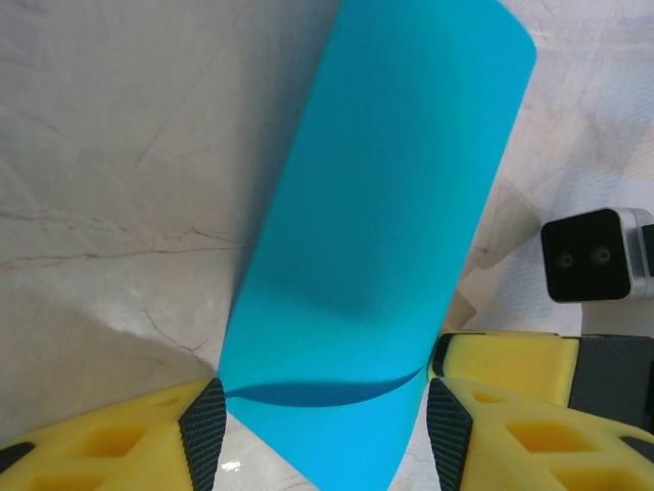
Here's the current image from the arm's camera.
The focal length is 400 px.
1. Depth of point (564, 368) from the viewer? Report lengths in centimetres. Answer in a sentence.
Looking through the camera, point (564, 368) is about 12.4 cm away.
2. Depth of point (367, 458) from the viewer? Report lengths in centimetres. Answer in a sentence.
Looking through the camera, point (367, 458) is about 13.9 cm away.
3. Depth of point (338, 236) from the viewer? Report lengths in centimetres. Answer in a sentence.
Looking through the camera, point (338, 236) is about 9.6 cm away.
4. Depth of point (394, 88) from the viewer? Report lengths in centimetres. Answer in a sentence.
Looking through the camera, point (394, 88) is about 8.8 cm away.
